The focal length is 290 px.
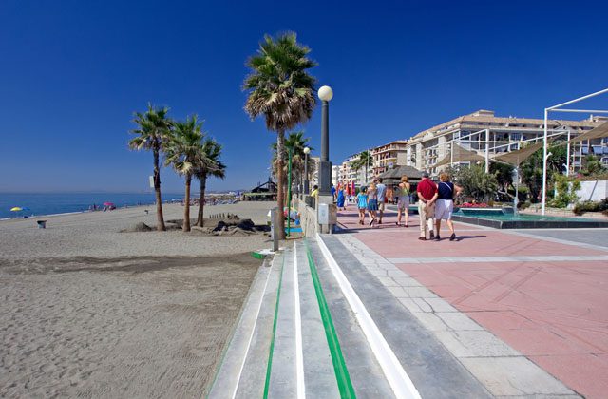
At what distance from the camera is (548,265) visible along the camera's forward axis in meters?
5.02

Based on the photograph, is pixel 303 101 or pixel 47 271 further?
pixel 303 101

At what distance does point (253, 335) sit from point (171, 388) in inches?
44.9

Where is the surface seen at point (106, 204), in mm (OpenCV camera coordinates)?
(-36838, 976, 54406)

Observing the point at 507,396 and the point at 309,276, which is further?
the point at 309,276

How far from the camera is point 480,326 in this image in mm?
2775

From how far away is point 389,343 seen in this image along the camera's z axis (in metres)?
2.48

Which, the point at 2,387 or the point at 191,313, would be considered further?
the point at 191,313

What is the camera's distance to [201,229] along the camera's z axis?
2000 centimetres

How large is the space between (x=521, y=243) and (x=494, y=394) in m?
6.68

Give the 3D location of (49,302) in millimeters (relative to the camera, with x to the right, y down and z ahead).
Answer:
(-5759, 2336, 6598)

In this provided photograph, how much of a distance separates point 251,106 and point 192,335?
34.9ft

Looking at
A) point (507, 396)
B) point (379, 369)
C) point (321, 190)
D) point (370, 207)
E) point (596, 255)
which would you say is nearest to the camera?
point (507, 396)

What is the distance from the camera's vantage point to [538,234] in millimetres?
8789

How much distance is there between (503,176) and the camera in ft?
118

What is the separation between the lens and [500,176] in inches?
1410

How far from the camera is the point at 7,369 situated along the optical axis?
13.2 feet

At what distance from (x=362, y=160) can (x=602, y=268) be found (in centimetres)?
5951

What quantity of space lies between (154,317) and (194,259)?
5552 mm

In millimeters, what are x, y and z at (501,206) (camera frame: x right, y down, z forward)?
(13796, 499, 20375)

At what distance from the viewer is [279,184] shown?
44.6ft

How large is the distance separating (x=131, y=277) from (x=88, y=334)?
3.92m

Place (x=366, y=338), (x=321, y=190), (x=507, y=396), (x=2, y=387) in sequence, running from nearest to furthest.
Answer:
1. (x=507, y=396)
2. (x=366, y=338)
3. (x=2, y=387)
4. (x=321, y=190)
